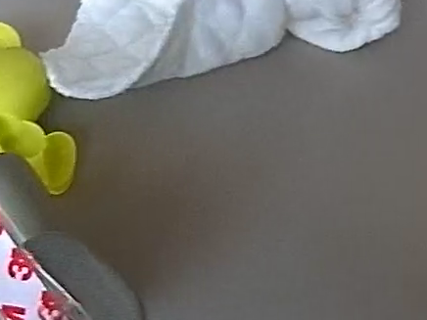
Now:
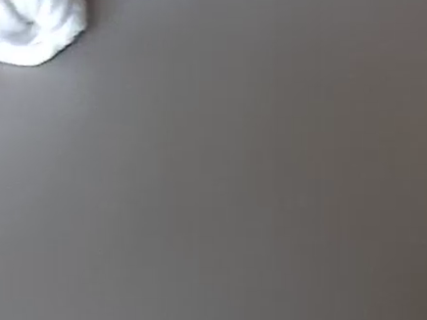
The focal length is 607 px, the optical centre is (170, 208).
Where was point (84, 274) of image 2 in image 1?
[415, 281]
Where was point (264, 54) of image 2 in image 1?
out of view
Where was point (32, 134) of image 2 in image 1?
[346, 124]
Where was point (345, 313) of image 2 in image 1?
out of view
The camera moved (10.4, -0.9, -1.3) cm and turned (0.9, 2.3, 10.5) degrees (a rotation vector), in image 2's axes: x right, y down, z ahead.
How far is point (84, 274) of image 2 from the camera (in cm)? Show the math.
Same point in image 1: (415, 281)
Lens distortion: too large to triangulate
Depth: about 20.0 cm
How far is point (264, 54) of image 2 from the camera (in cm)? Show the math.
Same point in image 1: out of view, so can't triangulate
Depth: about 24.6 cm
